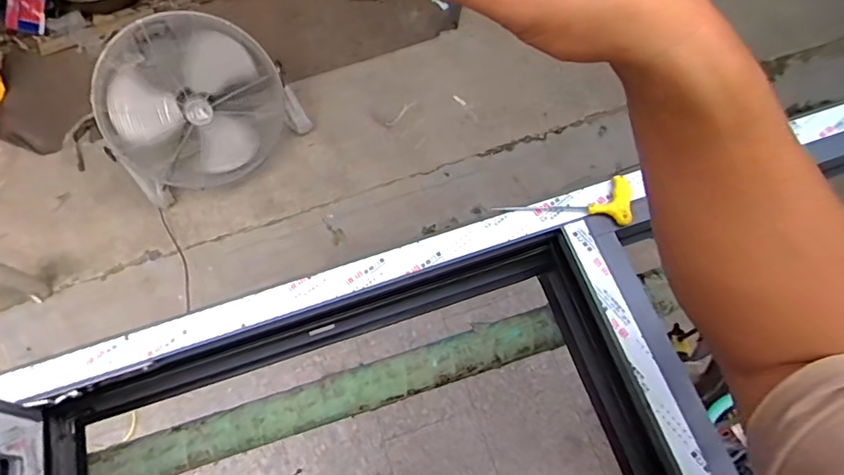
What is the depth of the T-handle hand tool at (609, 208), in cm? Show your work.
Opposite edges: (491, 208), (628, 225)
Real span parallel to the image plane: about 15.0 cm
Span in the image = sqrt((628 - 491)^2 + (225 - 208)^2) = 138 px
Focal length: about 510 px
Depth = focal length * real span / span in the image = 510 * 15.0 / 138 = 55.4 cm
